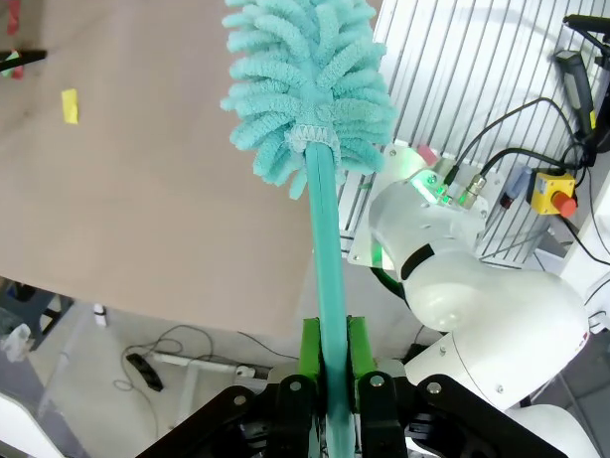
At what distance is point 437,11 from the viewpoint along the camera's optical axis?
0.450 m

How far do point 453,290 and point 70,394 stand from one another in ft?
9.984

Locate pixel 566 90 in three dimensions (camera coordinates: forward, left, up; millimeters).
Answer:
(498, -472, 254)

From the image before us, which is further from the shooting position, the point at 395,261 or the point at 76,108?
the point at 395,261

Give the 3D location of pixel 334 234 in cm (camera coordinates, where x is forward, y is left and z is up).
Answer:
(12.5, -1.0, -0.2)

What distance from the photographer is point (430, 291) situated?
0.403 metres

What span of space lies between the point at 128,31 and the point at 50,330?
6.007ft

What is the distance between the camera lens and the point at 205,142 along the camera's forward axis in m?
0.410

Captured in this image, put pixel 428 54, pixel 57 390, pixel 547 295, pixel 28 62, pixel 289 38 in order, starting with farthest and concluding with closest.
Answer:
pixel 57 390 > pixel 428 54 > pixel 28 62 > pixel 547 295 > pixel 289 38

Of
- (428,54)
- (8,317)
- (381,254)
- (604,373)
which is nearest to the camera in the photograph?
(428,54)

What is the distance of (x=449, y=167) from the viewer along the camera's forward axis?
0.560m

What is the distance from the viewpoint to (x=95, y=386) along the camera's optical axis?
2.145 m

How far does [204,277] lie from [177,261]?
0.046 meters

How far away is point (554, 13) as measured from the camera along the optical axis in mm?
430

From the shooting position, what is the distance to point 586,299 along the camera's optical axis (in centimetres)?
60.6

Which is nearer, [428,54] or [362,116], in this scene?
[362,116]

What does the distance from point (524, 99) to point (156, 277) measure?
0.669 metres

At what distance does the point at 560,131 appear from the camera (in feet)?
1.772

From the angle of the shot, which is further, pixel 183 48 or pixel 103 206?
pixel 103 206

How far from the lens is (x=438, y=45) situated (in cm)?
47.7

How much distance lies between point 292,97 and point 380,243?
1.587 ft

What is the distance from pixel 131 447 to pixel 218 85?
3504mm

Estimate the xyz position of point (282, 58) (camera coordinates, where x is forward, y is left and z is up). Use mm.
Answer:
(130, 9, 66)
